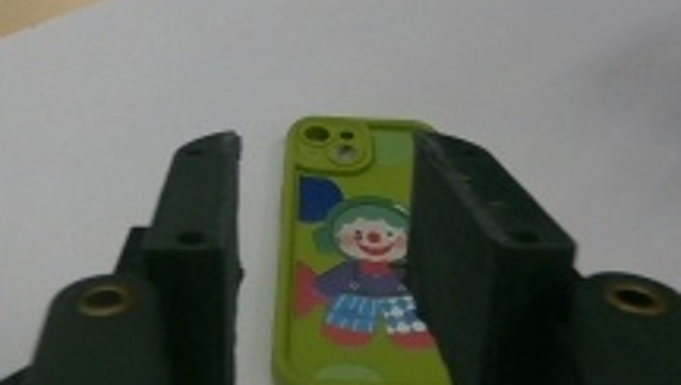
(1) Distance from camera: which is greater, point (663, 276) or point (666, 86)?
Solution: point (666, 86)
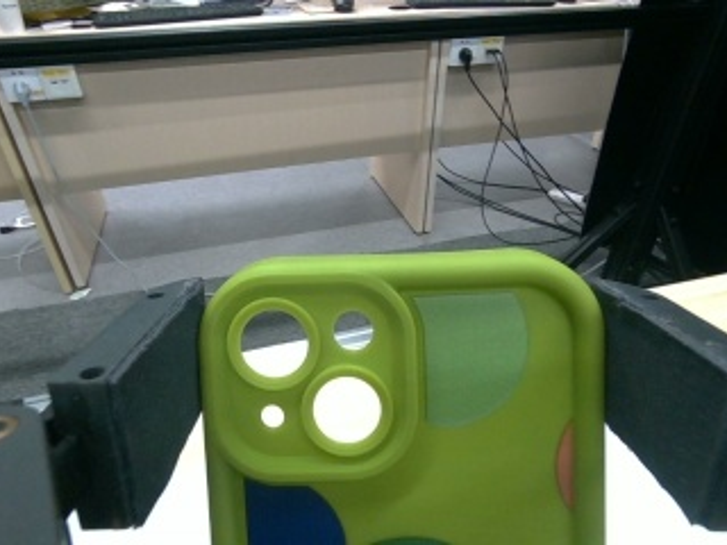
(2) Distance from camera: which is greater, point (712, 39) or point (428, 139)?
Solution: point (428, 139)
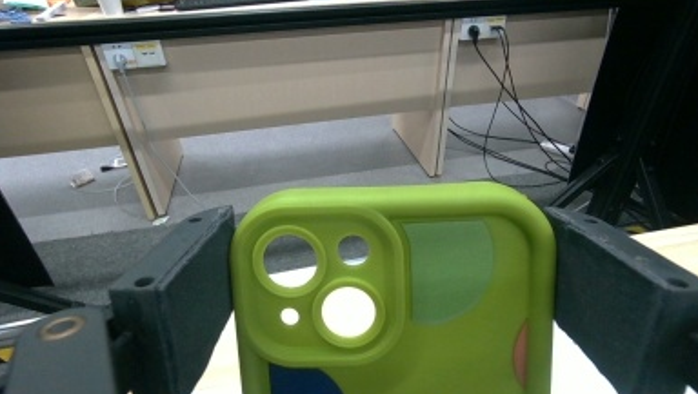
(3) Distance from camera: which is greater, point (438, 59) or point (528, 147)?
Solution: point (528, 147)
